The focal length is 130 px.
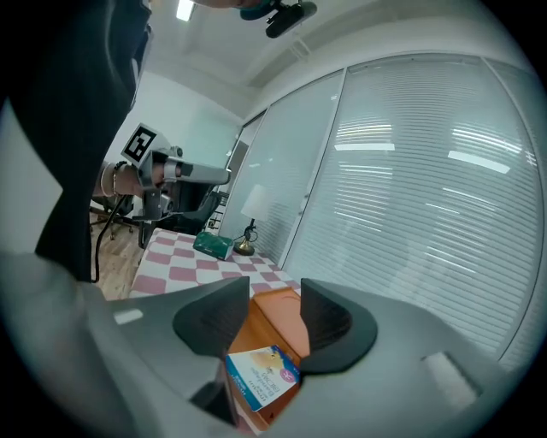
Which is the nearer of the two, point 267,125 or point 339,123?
point 339,123

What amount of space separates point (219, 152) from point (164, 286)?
243.7cm

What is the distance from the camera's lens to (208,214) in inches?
41.73

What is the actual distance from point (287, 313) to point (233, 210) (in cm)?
119.3

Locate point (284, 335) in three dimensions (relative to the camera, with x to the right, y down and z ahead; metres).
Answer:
(0.019, 0.242, 0.207)

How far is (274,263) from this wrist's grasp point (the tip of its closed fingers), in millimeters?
668

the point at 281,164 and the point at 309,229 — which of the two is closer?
the point at 309,229

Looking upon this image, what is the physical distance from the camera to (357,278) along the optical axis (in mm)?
405

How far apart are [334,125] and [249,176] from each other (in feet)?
2.944

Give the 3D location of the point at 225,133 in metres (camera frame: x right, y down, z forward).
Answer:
(-0.937, -1.571, 2.105)

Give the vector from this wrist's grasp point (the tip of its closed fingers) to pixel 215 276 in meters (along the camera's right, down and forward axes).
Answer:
(-0.207, 0.165, 0.314)

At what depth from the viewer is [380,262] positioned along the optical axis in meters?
0.362

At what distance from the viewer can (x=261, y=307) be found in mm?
273

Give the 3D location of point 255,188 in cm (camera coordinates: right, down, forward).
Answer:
(-10.0, -15.1, 67.3)

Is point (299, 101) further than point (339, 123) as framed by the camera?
Yes

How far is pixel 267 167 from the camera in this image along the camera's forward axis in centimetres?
104.7

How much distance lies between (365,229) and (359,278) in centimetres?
18.5

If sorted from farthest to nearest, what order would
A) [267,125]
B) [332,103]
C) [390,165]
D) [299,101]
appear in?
[267,125] > [299,101] > [332,103] > [390,165]

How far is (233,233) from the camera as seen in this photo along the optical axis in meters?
1.209

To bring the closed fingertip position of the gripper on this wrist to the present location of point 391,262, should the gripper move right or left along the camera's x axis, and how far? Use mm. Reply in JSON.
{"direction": "right", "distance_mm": 402}

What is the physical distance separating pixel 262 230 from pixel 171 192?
28.06 inches

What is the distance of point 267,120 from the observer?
4.509ft

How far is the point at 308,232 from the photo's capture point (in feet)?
2.030

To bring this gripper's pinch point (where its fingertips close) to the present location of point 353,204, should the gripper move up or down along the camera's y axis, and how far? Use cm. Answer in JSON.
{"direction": "up", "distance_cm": 10.3}

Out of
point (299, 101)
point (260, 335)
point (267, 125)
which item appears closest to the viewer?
point (260, 335)

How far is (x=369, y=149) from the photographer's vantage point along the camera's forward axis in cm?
47.0

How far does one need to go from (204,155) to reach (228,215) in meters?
1.464
